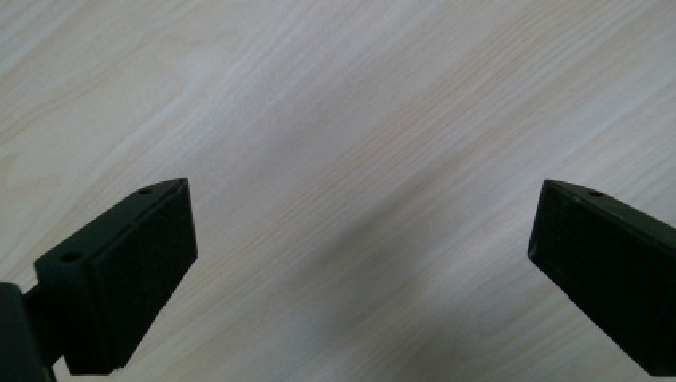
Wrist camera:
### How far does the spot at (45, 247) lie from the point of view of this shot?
About 6.2in.

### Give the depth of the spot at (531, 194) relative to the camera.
About 5.6in.

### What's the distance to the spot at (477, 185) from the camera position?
About 5.7in.

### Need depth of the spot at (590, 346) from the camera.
About 5.6in.

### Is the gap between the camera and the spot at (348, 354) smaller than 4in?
No.

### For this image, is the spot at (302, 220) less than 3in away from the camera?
No.

